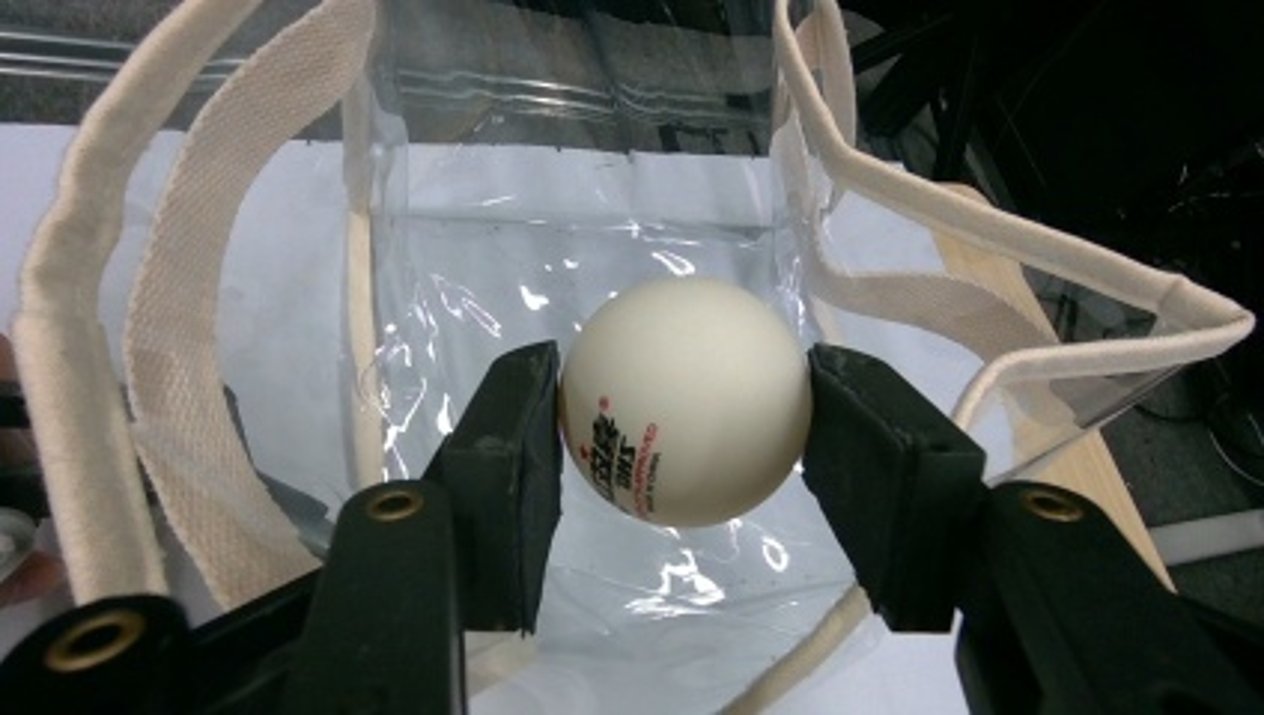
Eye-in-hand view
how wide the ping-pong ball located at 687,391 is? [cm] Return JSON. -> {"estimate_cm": 3.5}
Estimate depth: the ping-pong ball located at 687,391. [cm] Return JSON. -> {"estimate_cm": 8.4}
